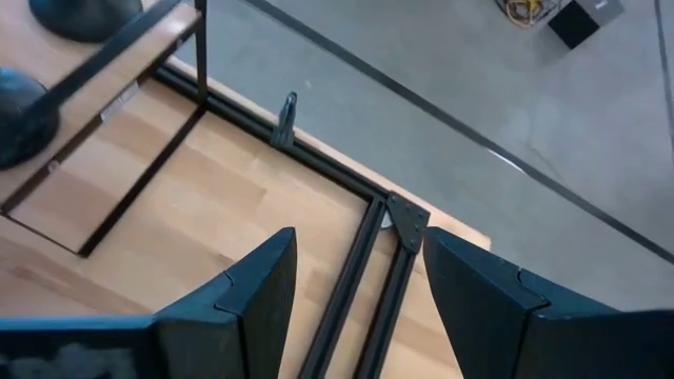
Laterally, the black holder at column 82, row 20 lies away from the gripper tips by 18.4cm to the left.
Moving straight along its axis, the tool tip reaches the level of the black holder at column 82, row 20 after 16.2cm.
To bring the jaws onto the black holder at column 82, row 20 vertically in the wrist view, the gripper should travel 8.2cm up.
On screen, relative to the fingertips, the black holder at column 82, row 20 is higher.
